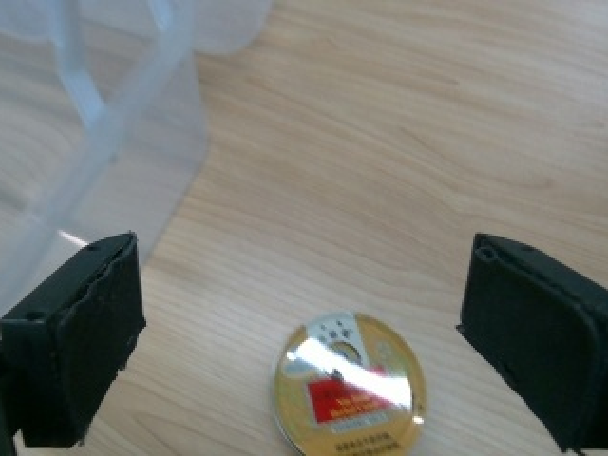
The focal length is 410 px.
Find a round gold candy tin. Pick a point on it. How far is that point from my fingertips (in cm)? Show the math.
Where the fingertips would meet: at (299, 251), depth ≈ 11.2 cm
Round gold candy tin: at (350, 394), depth ≈ 18.2 cm
Forward = object depth - fingertip depth = 18.2 - 11.2 = 7.0 cm
Right of the fingertips ≈ 2.8 cm
Down from the fingertips ≈ 6.7 cm
Distance = √(forward² + right² + down²) = √(7.0² + 2.8² + 6.7²) = 10.1 cm
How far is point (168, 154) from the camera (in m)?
0.27
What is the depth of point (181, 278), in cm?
23.5
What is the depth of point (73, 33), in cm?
32.4
